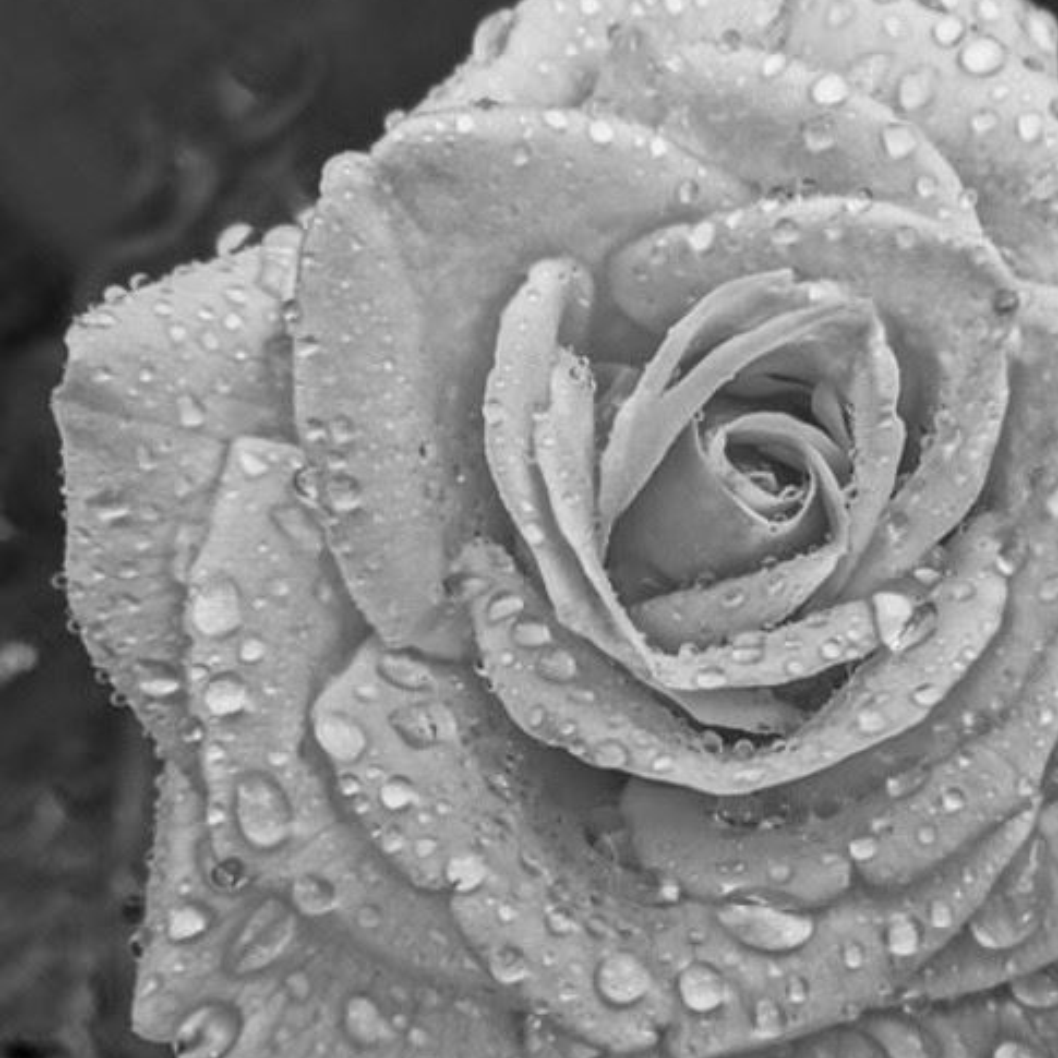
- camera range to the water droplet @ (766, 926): 0.19 m
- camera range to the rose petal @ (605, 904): 0.19 m
